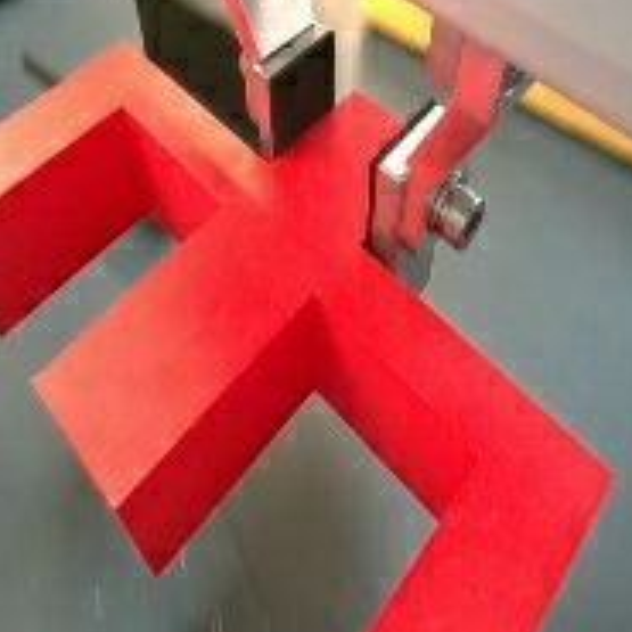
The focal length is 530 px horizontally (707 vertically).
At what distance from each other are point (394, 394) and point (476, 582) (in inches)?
1.44

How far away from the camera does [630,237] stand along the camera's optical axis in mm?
282

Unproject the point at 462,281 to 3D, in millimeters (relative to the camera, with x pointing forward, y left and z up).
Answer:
(266, -73, 12)

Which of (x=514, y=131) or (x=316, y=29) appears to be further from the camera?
(x=514, y=131)

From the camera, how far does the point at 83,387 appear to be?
115 millimetres

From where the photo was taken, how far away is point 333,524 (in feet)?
0.66

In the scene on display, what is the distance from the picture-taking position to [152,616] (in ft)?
0.60

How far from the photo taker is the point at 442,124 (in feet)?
0.39

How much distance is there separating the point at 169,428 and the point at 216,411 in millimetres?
11

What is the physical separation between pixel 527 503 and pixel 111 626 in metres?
0.15

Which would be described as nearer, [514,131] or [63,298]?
[63,298]

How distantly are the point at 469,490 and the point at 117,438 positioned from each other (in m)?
0.07

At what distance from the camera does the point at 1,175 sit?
0.485 feet

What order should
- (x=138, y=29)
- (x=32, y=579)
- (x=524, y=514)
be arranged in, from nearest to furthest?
1. (x=524, y=514)
2. (x=32, y=579)
3. (x=138, y=29)

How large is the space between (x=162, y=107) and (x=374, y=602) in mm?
141

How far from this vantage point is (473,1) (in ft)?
0.24

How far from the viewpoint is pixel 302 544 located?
0.643 feet

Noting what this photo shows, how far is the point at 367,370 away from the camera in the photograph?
0.12 metres

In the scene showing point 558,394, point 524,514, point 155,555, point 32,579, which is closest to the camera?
point 524,514

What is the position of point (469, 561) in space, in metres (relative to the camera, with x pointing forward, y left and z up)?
(0.097, -0.029, -0.034)

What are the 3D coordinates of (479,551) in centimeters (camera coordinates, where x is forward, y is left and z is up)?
(9.8, -3.1, -3.3)

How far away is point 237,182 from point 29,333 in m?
0.16

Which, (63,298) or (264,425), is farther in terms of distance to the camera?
(63,298)
